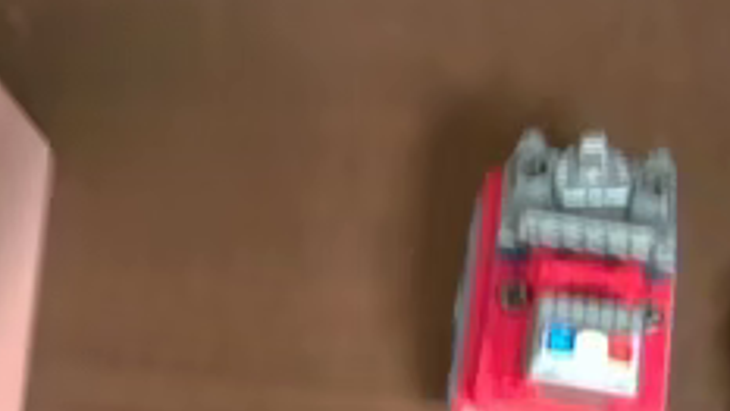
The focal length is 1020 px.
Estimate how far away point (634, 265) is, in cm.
31.7
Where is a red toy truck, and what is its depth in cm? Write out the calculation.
Pixel: (568, 283)
Edge pixels: (460, 288), (672, 305)
Apparent size = √((672 - 460)² + (305 - 288)²) = 213 px
Physical size ≈ 7.0 cm
Distance = focal length × physical size / apparent size = 1020 × 7.0 / 213 = 33.5 cm
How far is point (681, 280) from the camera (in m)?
0.379
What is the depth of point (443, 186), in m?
0.405
